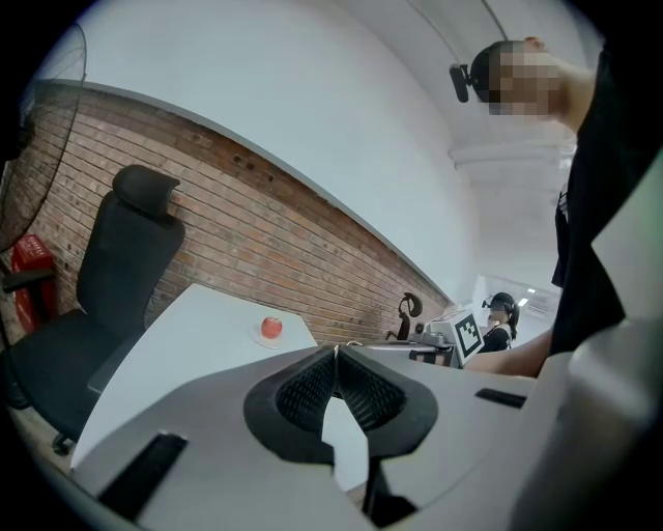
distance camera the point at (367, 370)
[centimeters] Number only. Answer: 7.8
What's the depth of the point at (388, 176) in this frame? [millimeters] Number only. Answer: 906
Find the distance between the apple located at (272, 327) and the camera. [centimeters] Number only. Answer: 53.0
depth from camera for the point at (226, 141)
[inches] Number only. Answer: 21.4
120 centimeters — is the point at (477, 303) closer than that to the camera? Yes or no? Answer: No
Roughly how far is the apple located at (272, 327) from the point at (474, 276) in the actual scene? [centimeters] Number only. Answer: 324.0
